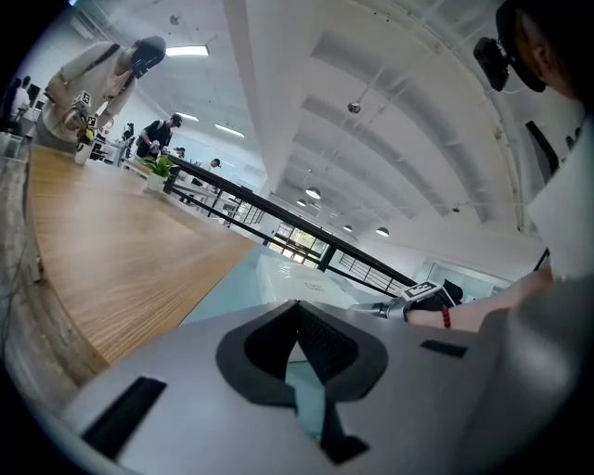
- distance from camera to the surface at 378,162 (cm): 312
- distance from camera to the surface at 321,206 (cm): 674
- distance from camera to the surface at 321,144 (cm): 349
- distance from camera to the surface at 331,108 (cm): 223
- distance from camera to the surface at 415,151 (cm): 210
